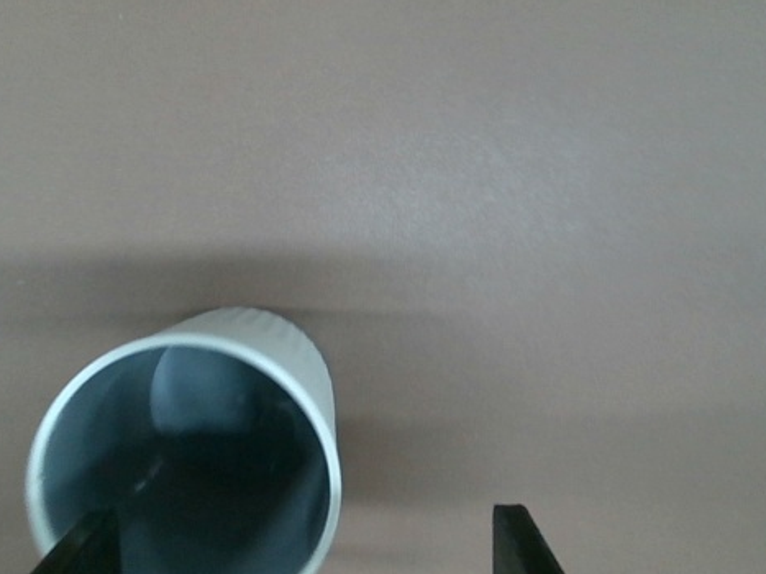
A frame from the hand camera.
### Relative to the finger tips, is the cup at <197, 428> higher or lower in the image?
higher

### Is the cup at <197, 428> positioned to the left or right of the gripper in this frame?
left

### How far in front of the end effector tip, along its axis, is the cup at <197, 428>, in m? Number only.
0.080

